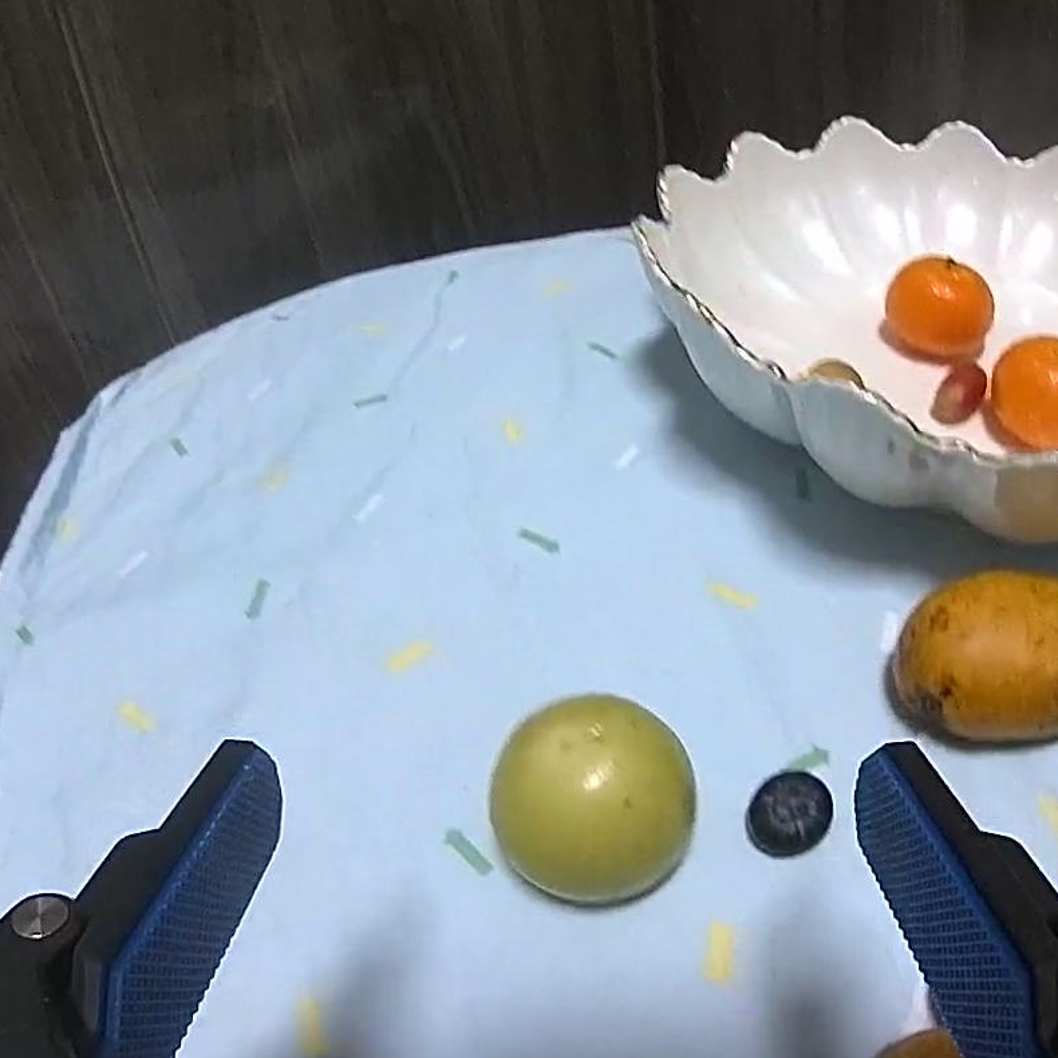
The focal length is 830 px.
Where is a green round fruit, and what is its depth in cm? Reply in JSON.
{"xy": [592, 780], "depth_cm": 16.7}
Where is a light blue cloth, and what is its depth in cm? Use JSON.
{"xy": [385, 514], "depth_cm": 29.3}
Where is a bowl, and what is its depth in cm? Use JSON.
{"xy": [772, 260], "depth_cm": 36.2}
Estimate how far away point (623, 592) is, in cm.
25.6
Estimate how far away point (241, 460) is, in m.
0.33
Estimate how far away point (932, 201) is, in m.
0.37
